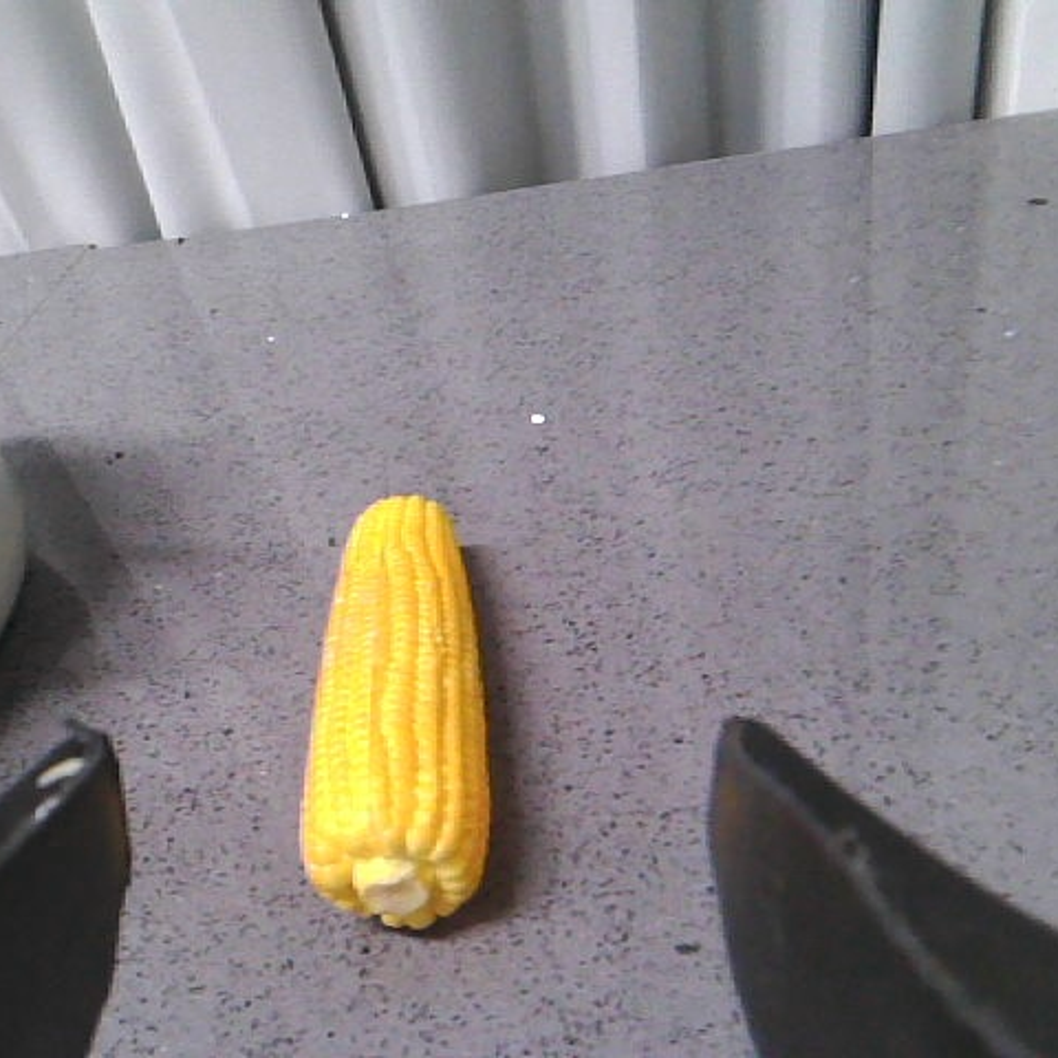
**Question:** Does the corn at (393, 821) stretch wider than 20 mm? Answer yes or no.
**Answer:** Yes.

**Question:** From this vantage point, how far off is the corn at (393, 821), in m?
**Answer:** 0.272 m.

